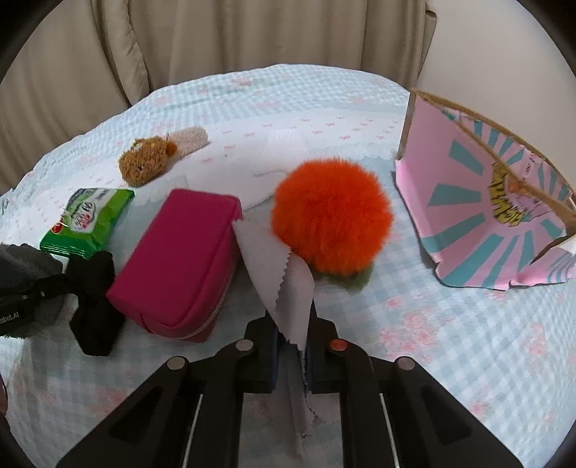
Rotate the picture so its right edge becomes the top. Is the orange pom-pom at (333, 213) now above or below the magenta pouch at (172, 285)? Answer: above
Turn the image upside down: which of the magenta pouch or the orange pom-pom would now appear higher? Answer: the magenta pouch
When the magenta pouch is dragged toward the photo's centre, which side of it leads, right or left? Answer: right
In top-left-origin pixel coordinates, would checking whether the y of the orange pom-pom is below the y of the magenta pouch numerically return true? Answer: yes
